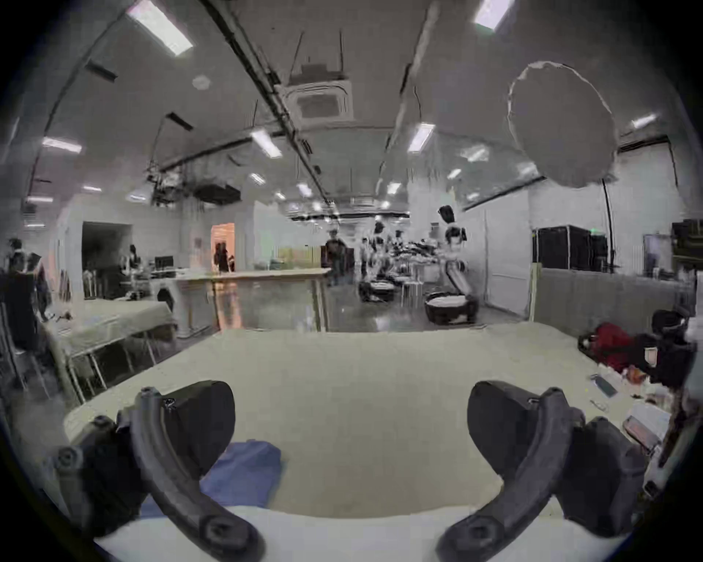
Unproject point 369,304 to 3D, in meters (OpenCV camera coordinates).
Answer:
(0.342, 0.433, 3.919)

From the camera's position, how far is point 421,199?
18.578 feet

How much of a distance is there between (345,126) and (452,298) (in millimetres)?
5783

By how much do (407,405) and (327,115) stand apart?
380.9 centimetres

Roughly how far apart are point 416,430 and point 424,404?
108mm

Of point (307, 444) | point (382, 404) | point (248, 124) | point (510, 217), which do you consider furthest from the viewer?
point (248, 124)

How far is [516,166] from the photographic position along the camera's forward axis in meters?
5.671

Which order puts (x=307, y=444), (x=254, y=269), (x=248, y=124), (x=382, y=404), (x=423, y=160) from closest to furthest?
(x=307, y=444)
(x=382, y=404)
(x=248, y=124)
(x=423, y=160)
(x=254, y=269)

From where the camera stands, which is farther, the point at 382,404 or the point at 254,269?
the point at 254,269

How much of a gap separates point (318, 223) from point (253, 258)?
108.09 inches

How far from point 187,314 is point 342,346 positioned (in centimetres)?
216.0

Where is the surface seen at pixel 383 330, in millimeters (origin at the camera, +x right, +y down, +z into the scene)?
(387, 596, 2458)

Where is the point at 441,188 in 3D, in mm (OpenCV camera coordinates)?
(2664, -2780, 5481)

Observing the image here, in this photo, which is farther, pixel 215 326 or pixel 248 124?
pixel 248 124

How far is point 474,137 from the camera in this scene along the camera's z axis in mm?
5012

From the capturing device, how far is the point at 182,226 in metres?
5.770

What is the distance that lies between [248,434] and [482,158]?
29.133ft

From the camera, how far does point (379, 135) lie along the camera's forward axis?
5571 millimetres

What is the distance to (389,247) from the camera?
153.09 inches

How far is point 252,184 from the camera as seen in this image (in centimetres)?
714.0

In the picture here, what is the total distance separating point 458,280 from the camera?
2494 millimetres

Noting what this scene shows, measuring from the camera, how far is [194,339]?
1967 millimetres

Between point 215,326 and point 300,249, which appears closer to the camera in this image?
point 215,326
